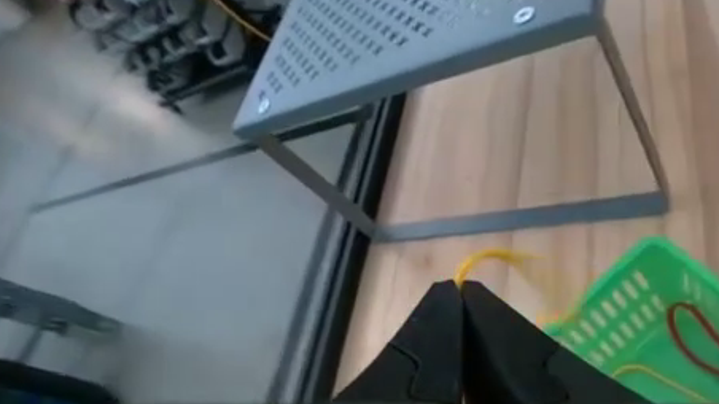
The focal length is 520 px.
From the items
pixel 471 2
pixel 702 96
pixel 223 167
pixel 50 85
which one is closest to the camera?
pixel 471 2

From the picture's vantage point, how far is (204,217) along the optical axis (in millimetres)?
2489

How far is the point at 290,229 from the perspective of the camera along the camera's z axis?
1996mm

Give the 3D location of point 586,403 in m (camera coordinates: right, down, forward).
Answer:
(0.026, 0.023, 0.056)

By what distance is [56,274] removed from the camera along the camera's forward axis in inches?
128.36

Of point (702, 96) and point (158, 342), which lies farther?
point (158, 342)

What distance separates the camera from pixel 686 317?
240 millimetres

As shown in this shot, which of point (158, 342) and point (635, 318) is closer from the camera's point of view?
point (635, 318)

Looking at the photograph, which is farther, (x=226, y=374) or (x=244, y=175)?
(x=244, y=175)

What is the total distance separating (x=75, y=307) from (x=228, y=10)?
1.59 metres

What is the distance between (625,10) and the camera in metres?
0.39

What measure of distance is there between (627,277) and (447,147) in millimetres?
228

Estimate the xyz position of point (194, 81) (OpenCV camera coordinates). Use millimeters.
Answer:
(-929, -684, 3077)

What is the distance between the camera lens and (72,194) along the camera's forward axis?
12.537ft

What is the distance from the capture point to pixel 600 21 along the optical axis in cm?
19.8

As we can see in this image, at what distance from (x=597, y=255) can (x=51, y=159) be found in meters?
4.84

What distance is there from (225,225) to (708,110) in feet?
7.15

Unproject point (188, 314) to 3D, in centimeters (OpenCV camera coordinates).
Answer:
(-67.9, 45.2, 213.1)

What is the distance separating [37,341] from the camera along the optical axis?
2846 millimetres

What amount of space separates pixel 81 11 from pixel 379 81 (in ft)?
10.36

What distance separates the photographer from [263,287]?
1918mm

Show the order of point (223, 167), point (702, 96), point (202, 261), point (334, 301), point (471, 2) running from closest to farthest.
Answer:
point (471, 2) → point (702, 96) → point (334, 301) → point (202, 261) → point (223, 167)

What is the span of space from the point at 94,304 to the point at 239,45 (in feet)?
5.00
